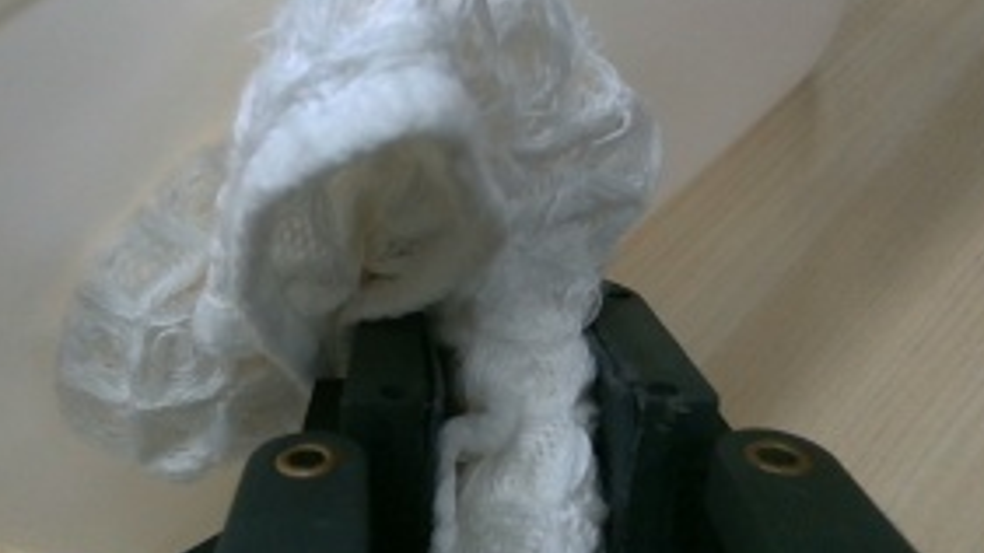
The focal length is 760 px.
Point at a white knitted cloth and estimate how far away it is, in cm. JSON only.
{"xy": [425, 183], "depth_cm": 7.9}
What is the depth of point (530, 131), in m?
0.083
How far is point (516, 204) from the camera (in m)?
0.085
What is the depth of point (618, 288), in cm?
9.9
